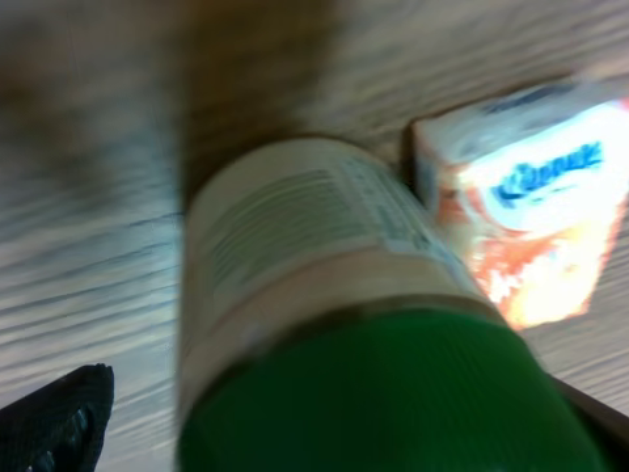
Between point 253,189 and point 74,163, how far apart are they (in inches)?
1.75

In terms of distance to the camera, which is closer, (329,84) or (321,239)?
(321,239)

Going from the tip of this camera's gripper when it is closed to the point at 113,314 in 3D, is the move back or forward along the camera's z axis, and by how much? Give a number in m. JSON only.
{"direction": "forward", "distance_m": 0.036}

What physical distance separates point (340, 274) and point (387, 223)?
0.019 m

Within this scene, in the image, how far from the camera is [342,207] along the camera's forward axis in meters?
0.087

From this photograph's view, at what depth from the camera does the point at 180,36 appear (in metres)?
0.090

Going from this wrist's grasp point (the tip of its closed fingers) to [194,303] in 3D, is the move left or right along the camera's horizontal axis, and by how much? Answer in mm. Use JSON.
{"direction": "left", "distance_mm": 24}

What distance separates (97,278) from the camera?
12.2 centimetres

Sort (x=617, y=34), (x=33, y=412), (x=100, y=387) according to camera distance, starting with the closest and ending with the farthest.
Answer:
(x=33, y=412), (x=100, y=387), (x=617, y=34)

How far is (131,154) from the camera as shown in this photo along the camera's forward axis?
10.3cm

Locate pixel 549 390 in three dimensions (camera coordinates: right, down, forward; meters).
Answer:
(0.036, 0.023, 0.064)

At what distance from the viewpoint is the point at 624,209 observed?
6.12 inches

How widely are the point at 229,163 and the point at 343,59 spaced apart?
38mm

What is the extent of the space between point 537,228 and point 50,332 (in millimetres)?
145

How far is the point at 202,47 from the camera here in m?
0.092

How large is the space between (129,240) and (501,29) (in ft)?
0.366

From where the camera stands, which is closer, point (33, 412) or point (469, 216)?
point (33, 412)

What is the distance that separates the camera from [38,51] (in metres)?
0.086

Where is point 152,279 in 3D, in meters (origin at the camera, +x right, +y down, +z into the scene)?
(-0.048, 0.013, 0.127)

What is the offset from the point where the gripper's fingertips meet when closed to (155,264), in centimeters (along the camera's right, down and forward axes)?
(-4.6, -2.6, 2.9)

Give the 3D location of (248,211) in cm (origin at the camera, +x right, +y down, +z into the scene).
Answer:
(-1.4, -0.5, 9.1)

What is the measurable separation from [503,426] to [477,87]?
8.9 centimetres

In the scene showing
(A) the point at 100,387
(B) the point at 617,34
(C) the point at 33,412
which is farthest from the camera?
(B) the point at 617,34

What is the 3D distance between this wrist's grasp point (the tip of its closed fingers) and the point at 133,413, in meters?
0.103

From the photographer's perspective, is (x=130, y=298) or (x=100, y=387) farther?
(x=130, y=298)

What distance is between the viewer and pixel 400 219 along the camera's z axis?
89 mm

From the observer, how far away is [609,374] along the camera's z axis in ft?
0.774
